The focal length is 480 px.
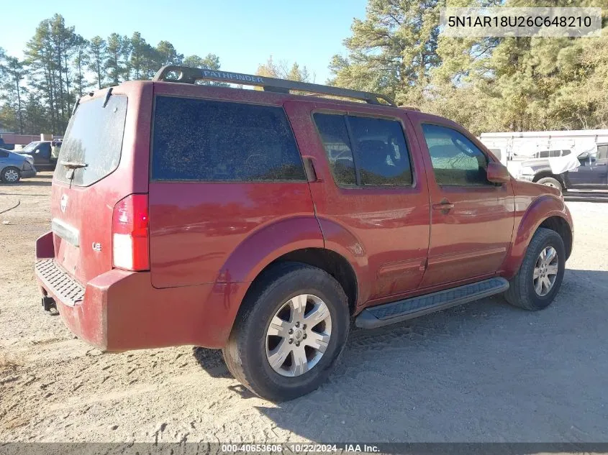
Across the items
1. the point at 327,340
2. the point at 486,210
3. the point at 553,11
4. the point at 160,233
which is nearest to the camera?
the point at 160,233

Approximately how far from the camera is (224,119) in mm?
2900

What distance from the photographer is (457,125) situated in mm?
4406

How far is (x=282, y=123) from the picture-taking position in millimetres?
3162

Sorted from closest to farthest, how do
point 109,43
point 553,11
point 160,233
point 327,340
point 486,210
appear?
point 160,233 < point 327,340 < point 486,210 < point 553,11 < point 109,43

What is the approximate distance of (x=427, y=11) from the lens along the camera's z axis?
39312 mm

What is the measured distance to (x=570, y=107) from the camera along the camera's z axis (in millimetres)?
26453

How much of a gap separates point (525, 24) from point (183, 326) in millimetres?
30254

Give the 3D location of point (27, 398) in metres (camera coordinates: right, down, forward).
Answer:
(-1.75, 1.08, 3.02)

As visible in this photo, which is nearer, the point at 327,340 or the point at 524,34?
the point at 327,340

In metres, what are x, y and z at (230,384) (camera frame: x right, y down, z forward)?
(-0.51, 1.08, 3.30)

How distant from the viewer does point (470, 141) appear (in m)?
4.44

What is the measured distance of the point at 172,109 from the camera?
273cm

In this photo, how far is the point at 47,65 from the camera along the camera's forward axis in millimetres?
66688

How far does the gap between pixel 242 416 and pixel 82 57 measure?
77.1m

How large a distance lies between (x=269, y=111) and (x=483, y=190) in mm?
2192

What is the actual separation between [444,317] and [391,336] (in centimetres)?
80

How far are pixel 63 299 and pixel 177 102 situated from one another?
1.37 metres

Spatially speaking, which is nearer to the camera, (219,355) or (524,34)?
(219,355)

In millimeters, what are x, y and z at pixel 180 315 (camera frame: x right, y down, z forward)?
(-688, 488, 2658)

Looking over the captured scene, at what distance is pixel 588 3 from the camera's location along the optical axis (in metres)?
25.4

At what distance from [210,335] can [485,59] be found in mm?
31670
